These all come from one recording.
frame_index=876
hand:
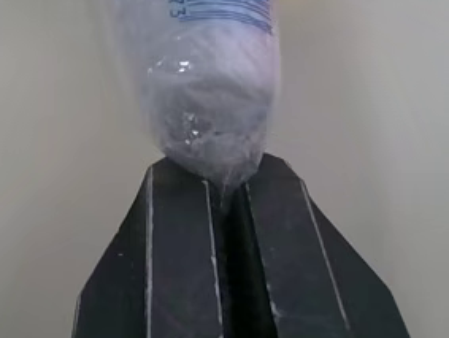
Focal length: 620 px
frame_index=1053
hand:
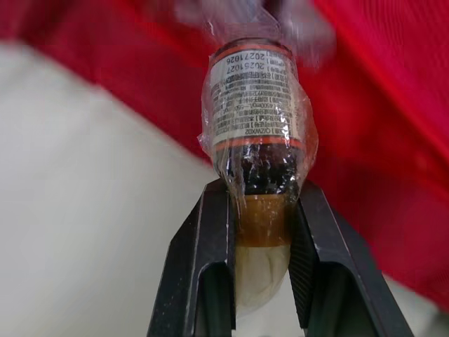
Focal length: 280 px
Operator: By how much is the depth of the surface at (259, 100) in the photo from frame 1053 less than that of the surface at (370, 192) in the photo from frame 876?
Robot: 75 millimetres
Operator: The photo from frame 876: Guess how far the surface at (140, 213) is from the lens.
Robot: roughly 79 millimetres
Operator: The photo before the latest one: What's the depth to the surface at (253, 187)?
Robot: roughly 83 millimetres
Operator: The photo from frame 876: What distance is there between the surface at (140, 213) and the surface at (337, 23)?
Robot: roughly 113 millimetres
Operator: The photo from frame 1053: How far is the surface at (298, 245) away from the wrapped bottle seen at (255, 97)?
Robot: roughly 39 millimetres
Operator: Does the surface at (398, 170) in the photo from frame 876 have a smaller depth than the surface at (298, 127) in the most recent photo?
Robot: no
